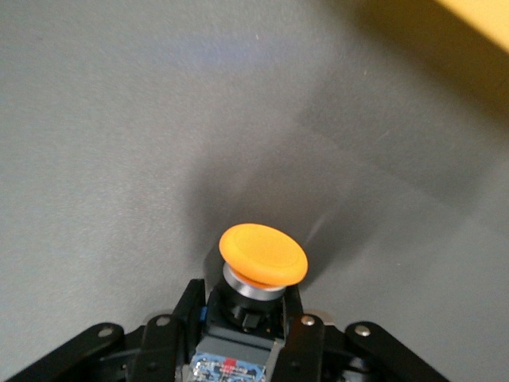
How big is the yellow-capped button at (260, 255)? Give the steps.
Real size ≈ 3.9 cm
Edge pixels: (222, 236), (303, 276)
Apparent size = √((303 − 222)² + (276 − 236)²) = 90 px
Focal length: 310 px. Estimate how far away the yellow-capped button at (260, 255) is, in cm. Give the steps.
Distance from the camera = focal length × real size / apparent size = 310 × 3.9 / 90 = 13.4 cm
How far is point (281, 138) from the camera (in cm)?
14.3
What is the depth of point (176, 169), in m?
0.144
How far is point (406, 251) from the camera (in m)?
0.163
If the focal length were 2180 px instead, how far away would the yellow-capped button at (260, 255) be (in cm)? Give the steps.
Distance from the camera = focal length × real size / apparent size = 2180 × 3.9 / 90 = 94.5 cm
